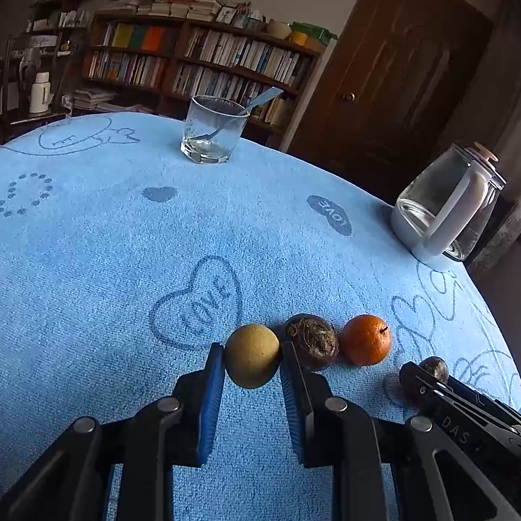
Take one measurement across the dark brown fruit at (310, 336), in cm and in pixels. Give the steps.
Physical size ~ 3.9 cm
Opposite edges: (296, 314), (329, 364)
Apparent size = sqrt((329 - 296)**2 + (364 - 314)**2) = 60 px
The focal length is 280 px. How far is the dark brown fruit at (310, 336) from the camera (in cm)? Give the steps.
Depth = focal length * physical size / apparent size = 280 * 3.9 / 60 = 18.2 cm
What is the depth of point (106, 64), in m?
1.396
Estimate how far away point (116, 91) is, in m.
1.562
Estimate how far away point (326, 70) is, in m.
1.336
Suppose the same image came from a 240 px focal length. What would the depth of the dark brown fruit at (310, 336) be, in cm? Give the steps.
Depth = focal length * physical size / apparent size = 240 * 3.9 / 60 = 15.6 cm
